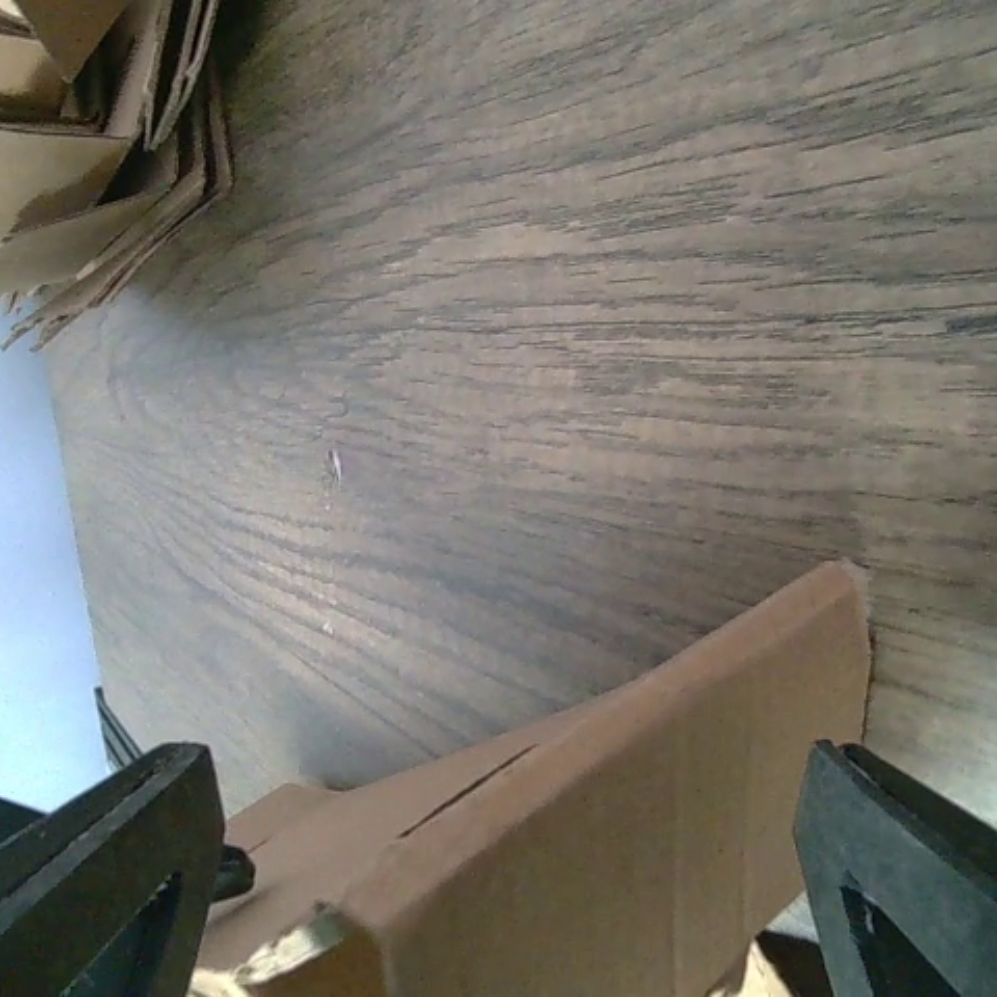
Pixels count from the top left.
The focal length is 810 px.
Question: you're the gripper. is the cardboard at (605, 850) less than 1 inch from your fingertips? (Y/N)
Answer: Y

